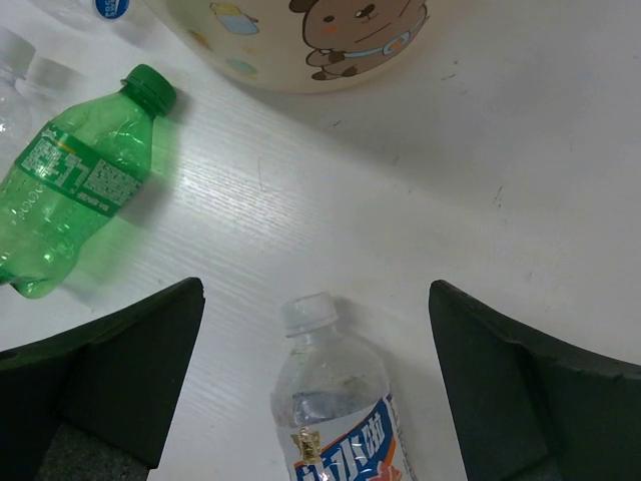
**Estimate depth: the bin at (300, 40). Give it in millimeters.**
178mm

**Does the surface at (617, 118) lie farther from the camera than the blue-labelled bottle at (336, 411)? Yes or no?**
Yes

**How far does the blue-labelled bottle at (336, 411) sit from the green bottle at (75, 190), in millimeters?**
187mm

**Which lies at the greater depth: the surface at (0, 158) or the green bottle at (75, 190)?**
The surface at (0, 158)

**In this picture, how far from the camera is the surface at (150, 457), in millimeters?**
108mm

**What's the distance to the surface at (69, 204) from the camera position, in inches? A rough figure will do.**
9in

